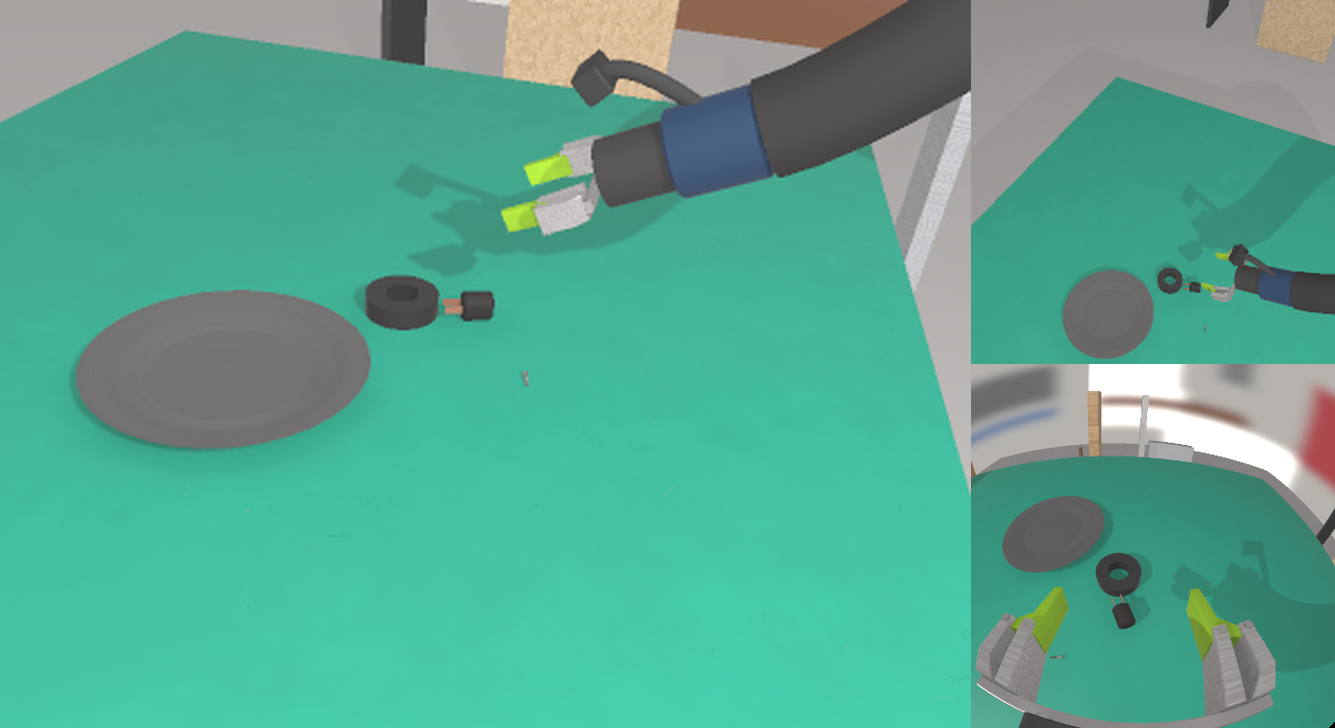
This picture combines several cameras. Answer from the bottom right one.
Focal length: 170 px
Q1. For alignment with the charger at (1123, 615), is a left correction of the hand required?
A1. yes

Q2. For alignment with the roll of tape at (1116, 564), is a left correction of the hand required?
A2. yes

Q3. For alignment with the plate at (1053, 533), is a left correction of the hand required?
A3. yes

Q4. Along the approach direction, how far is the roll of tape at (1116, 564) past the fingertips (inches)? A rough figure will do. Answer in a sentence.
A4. The remaining forward travel before the fingers are even with the roll of tape at (1116, 564) is 6 in.

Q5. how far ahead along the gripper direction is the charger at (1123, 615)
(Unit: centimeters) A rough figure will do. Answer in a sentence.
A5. Projected onto the approach axis, the distance from the fingertips to the charger at (1123, 615) comes to 6 cm.

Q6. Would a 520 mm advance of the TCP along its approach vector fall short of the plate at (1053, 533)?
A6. no

